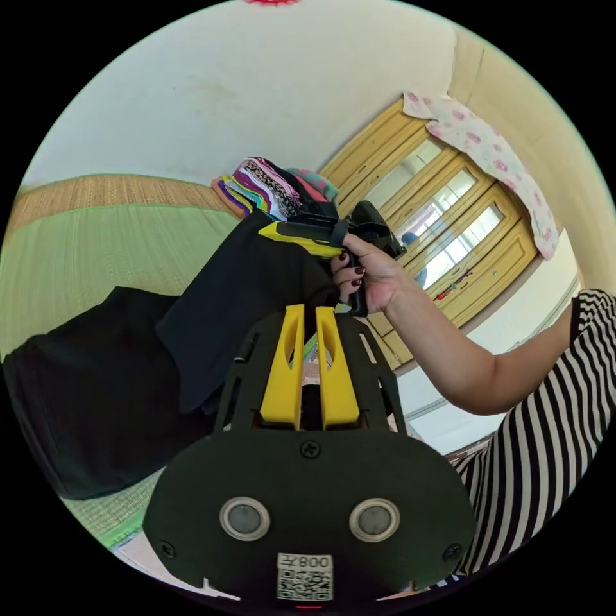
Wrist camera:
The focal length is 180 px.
point (403, 235) camera depth: 123.6 centimeters
point (395, 350) camera distance: 155.7 centimeters
depth gap point (316, 159) vs point (215, 242): 55.2 centimeters
farther one between point (461, 279) and point (460, 218): point (461, 279)
